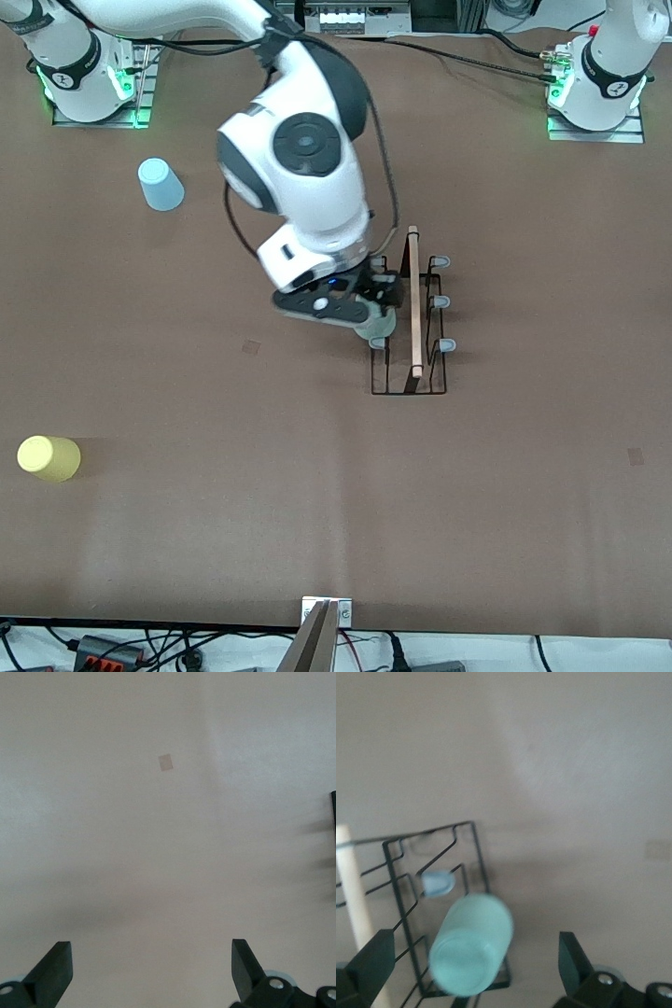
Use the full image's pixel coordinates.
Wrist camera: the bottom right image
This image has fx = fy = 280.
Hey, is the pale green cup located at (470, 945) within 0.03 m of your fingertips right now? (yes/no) No
